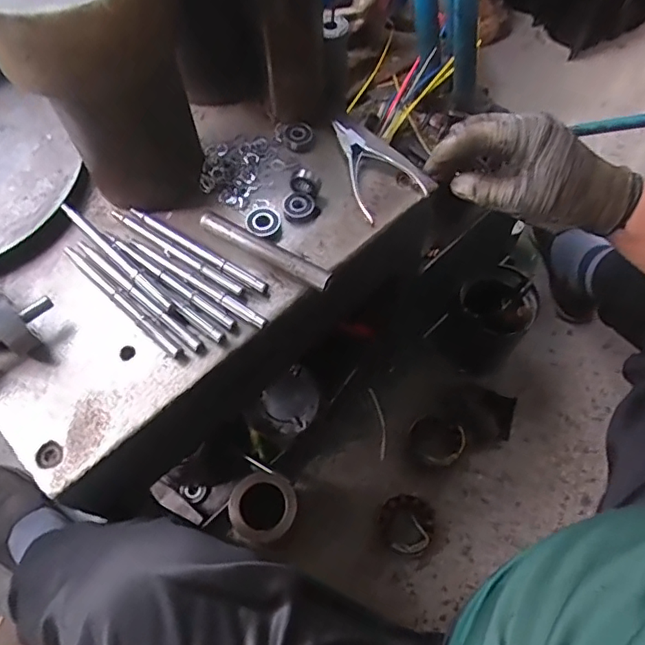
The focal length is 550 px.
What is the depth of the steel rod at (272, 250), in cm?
51.1
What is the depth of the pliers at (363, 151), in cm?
56.5
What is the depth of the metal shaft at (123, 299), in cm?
49.8
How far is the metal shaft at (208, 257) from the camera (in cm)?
51.9
